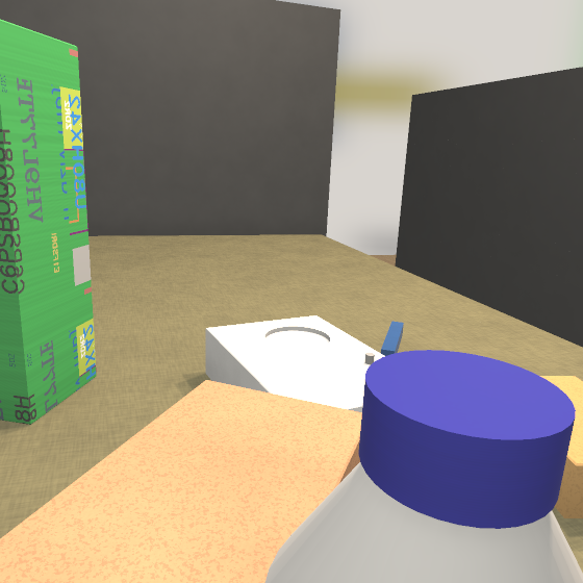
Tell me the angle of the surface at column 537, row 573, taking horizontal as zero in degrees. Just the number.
59
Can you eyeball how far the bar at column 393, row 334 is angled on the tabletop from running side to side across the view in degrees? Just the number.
73
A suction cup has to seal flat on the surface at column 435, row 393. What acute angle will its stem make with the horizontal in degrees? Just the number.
90
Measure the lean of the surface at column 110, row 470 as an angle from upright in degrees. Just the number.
90
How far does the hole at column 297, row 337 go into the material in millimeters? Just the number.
4
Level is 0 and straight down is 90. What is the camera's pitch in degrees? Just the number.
15
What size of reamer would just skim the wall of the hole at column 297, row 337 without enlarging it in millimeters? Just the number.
49
